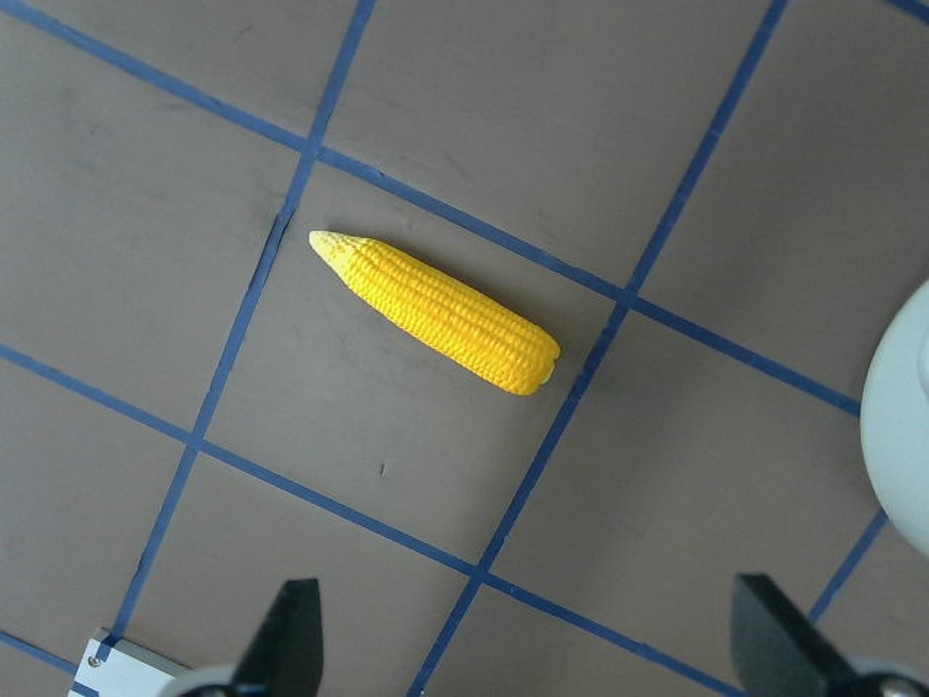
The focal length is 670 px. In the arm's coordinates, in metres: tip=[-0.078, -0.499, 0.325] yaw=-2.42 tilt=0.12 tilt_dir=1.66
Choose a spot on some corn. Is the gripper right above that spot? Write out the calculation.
Corn: pixel (453, 318)
Where the gripper would land: (516, 355)
Gap right in the picture ≈ -0.041 m
Gap up in the picture ≈ 0.023 m
Picture right, in the arm's axes = (cos(yaw), sin(yaw)) = (cos(-2.42), sin(-2.42)) = (-0.751, -0.661)
Picture up, in the arm's axes = (-sin(yaw), cos(yaw)) = (0.661, -0.751)
Move = gap right * picture right + gap up * picture up = -0.041 * (-0.751, -0.661) + 0.023 * (0.661, -0.751) = (0.046, 0.010) m
New position = tip + move = (-0.078, -0.499) + (0.046, 0.010) = (-0.032, -0.489) m
Length of the move = sqrt(0.046^2 + 0.010^2) = 0.047 m
Lined up (within 0.02 m)? 0.047 >= 0.02, so no
